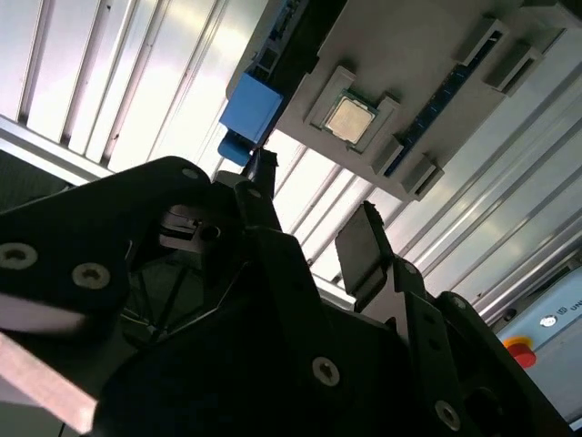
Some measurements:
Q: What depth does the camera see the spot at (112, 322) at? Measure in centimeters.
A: about 6.4 cm
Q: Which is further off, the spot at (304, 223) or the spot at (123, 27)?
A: the spot at (304, 223)
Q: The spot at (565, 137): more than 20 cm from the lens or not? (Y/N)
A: Y
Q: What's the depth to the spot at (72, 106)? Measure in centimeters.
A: about 33.1 cm
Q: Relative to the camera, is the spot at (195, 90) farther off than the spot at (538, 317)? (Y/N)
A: N
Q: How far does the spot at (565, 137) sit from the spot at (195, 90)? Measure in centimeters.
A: about 34.1 cm
